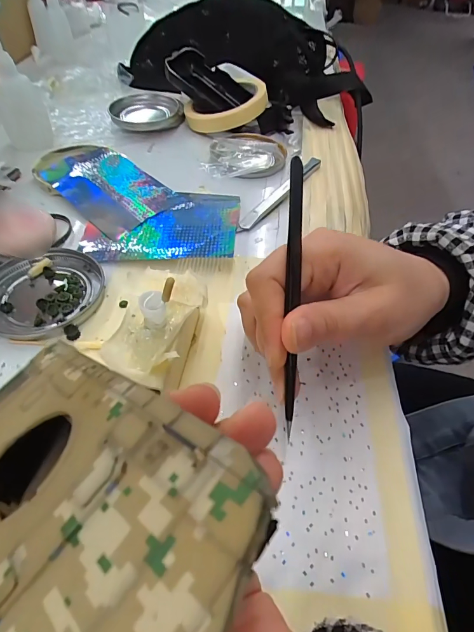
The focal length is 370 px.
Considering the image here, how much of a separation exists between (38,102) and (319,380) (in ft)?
1.25

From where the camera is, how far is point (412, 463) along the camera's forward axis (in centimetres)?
19.4

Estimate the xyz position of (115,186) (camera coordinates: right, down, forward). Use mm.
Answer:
(-109, -116, 331)

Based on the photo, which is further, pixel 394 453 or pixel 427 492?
pixel 427 492

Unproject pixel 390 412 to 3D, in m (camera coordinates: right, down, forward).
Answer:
(0.087, 0.054, 0.209)

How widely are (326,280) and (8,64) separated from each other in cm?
36.4

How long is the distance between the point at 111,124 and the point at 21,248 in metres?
0.22

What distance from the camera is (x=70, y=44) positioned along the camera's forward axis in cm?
61.4

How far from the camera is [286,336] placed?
0.521 ft

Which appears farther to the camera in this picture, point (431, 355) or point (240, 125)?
point (240, 125)

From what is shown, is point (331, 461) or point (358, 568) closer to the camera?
point (358, 568)

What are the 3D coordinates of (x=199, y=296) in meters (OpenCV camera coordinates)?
(-0.022, -0.011, 0.213)

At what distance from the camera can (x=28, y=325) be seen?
237mm

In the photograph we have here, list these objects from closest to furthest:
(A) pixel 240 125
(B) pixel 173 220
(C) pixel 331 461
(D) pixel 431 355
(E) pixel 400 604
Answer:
1. (E) pixel 400 604
2. (C) pixel 331 461
3. (D) pixel 431 355
4. (B) pixel 173 220
5. (A) pixel 240 125

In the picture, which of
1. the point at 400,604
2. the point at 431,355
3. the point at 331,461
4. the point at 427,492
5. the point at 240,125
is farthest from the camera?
the point at 240,125

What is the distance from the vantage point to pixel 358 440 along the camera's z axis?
195 mm

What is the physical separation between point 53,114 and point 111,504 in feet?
1.72

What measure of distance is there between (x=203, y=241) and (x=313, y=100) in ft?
1.02

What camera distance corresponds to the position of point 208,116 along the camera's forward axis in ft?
1.32

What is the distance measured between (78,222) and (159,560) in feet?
1.00

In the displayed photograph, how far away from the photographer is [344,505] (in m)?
0.17

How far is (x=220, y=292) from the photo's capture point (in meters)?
0.27

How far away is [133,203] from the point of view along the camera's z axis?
0.32 meters
